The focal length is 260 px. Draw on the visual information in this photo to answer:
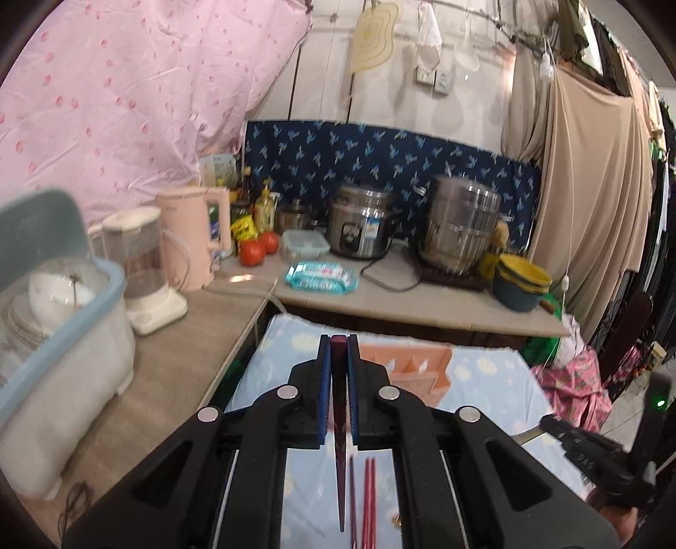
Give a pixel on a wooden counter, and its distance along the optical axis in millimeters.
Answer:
(182, 359), 382 millimeters

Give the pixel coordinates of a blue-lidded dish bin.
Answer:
(55, 338)

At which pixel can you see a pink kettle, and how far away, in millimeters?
(190,236), 526 millimeters

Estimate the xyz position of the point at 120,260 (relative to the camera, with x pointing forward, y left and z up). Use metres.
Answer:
(0.370, 0.422, 0.026)

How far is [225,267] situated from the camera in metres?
0.771

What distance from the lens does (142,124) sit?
0.432 m

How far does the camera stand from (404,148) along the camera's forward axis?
1.010 m

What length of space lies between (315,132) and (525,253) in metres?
1.131

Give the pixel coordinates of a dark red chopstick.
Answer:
[339,443]

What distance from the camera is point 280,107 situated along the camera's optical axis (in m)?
1.065

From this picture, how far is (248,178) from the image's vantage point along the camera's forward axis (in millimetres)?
988

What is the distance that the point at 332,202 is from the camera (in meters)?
0.925

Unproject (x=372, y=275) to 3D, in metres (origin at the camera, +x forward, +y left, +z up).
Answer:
(0.864, -0.114, -0.005)

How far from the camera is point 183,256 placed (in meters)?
0.530

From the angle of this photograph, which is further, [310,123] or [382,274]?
[310,123]

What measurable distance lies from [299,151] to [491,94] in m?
1.044

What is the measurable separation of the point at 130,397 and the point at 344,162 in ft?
3.641

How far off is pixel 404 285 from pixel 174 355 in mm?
689

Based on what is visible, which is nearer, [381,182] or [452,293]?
[452,293]

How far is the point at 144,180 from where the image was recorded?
1.754 ft

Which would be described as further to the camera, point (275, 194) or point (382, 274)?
point (275, 194)

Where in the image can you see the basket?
[418,370]
